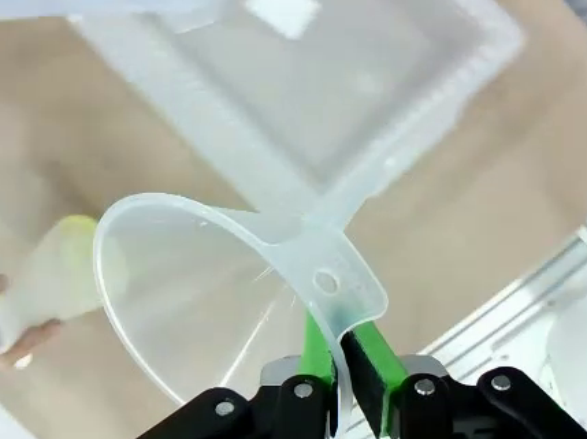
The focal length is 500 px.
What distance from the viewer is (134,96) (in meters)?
0.44

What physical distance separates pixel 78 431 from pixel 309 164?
563 millimetres

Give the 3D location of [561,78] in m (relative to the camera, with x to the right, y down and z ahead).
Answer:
(0.206, -0.108, 0.333)

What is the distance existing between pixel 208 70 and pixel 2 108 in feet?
0.90

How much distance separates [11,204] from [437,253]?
19.02 inches

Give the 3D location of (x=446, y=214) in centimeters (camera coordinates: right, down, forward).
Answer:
(12.7, -0.4, 39.9)

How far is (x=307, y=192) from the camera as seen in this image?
421 mm

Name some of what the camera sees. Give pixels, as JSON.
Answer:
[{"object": "clear plastic funnel", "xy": [208, 289]}]

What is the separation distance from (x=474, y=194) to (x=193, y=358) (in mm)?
275

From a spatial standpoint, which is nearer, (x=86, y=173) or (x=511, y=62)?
(x=511, y=62)

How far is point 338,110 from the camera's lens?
395 millimetres

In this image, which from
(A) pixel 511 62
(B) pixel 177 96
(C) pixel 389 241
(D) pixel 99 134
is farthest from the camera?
(D) pixel 99 134

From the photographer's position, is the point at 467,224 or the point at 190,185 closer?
the point at 467,224

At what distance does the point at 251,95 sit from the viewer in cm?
41.1

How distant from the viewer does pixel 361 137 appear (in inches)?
15.63

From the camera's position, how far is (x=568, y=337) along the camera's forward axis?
0.51m

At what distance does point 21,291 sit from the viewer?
1.368ft

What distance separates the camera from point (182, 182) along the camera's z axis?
1.508ft
